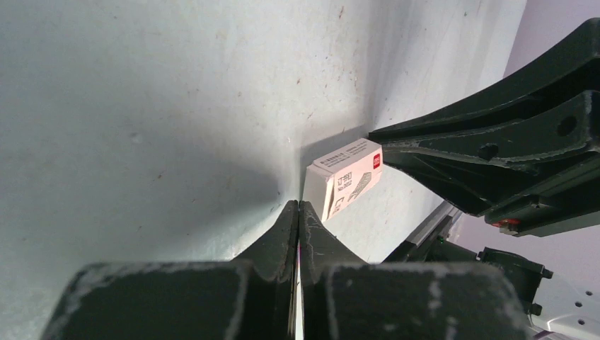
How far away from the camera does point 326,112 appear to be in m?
0.162

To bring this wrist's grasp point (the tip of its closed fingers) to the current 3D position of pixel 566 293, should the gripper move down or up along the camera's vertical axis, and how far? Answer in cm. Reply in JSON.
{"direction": "down", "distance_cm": 12.6}

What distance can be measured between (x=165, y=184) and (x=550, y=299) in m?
0.452

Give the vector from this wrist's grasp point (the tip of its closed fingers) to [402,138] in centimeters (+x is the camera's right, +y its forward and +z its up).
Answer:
(6.2, 3.1, 3.7)

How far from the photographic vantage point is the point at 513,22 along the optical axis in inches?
19.72

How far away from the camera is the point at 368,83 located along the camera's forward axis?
18.7 cm

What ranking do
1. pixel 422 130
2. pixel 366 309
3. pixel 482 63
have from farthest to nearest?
pixel 482 63, pixel 422 130, pixel 366 309

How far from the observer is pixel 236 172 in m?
0.125

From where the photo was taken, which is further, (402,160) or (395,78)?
(395,78)

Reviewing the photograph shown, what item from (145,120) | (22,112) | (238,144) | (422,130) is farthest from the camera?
(422,130)

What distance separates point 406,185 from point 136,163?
0.271 metres

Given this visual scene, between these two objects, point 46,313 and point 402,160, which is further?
point 402,160

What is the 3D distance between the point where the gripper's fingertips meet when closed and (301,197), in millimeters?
18

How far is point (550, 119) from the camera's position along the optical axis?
117mm

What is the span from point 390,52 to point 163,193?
0.541 feet

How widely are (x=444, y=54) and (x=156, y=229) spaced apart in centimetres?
28.7

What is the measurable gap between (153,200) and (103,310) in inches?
2.96

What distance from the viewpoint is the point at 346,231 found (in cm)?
22.9

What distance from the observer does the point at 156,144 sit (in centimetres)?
9.5

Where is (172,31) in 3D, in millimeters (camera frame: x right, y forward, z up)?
(-38, 88, 41)

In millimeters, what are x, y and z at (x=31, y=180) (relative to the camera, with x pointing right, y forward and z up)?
(-66, 73, -2)

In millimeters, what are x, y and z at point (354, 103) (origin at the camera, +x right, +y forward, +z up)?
(32, 182, 40)

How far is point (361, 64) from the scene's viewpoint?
174 millimetres

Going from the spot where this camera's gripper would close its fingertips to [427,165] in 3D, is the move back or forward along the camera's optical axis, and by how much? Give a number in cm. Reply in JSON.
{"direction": "forward", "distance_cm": 2.9}

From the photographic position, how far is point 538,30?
0.568m

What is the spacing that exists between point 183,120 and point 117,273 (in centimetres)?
7.4

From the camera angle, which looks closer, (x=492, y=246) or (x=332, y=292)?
(x=332, y=292)
